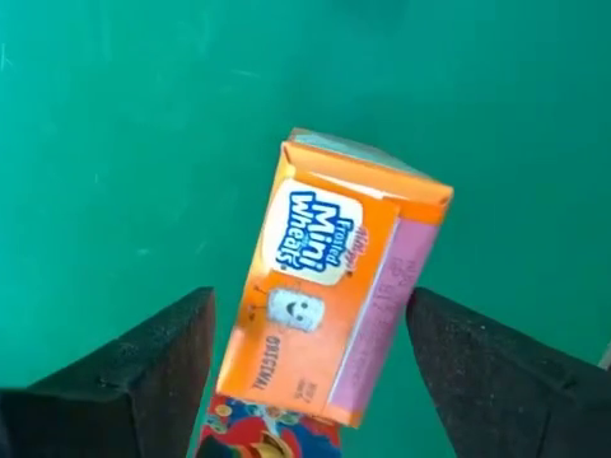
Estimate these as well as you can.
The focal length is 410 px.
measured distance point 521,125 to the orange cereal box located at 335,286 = 16 centimetres
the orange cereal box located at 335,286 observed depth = 10 centimetres
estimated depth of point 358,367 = 11 centimetres
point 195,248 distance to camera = 22 centimetres
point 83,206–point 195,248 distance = 7 centimetres
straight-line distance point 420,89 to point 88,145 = 17 centimetres
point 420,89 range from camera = 21 centimetres
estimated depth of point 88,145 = 21 centimetres
